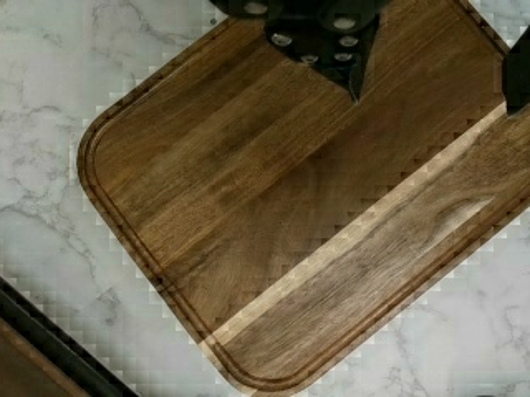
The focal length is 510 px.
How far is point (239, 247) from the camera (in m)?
0.462
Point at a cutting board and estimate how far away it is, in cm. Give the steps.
Location: (292, 202)
Opposite edges: (158, 288), (484, 22)
Size in pixels = √((484 − 158)² + (288 − 22)²) = 421 px
Real size ≈ 39.0 cm
Depth = focal length × real size ÷ size in pixels = 510 × 39.0 ÷ 421 = 47.2 cm
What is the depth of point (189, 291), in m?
0.458
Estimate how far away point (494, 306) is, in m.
0.472
